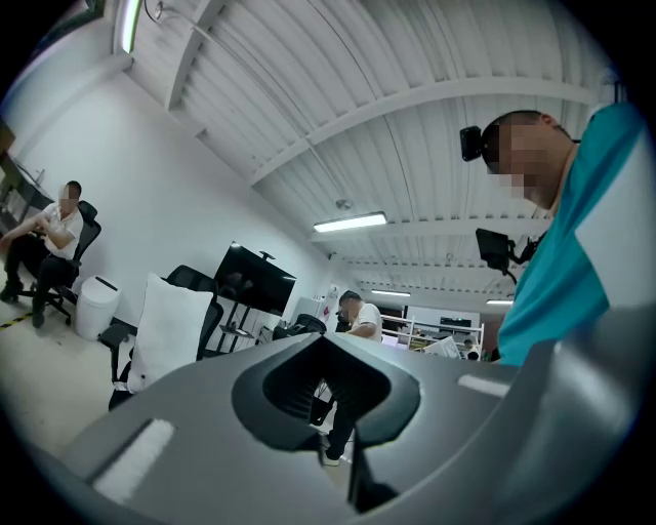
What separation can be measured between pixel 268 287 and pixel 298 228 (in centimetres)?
154.2

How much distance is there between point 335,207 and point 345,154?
985 millimetres

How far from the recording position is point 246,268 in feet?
6.40

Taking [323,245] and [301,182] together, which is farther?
[323,245]

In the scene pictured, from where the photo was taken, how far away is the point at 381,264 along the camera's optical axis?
149.85 inches

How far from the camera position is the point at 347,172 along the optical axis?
6.007ft

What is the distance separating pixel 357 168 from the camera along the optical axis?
5.681 ft

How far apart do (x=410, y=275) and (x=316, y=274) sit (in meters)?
2.49

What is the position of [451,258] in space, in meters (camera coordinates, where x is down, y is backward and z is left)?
(-0.026, -2.621, -2.506)

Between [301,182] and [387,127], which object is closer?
[387,127]

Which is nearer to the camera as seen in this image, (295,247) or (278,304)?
(278,304)

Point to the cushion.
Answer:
(169, 329)

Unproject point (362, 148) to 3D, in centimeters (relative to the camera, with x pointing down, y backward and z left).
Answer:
(-123.4, -146.9, -39.5)

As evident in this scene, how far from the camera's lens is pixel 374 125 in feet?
3.94

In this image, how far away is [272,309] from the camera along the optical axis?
2253mm

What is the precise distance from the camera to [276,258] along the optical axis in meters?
2.81

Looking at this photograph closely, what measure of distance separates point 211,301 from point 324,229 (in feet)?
6.16

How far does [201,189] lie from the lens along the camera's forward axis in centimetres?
173.7
